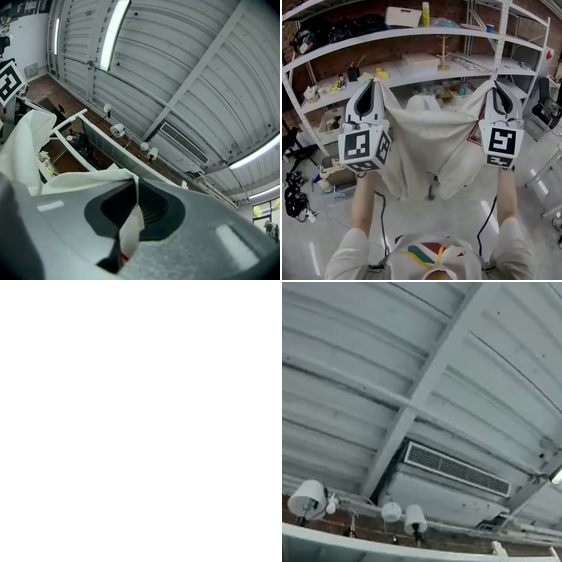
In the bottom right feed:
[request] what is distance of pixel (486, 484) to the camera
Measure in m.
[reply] 1.780 m.
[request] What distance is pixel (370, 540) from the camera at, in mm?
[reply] 1454 mm.
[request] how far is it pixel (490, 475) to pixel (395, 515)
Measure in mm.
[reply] 1120 mm.
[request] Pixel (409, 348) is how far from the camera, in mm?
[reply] 1417 mm.
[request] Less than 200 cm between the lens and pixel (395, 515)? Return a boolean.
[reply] True
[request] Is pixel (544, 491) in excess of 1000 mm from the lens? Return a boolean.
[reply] True
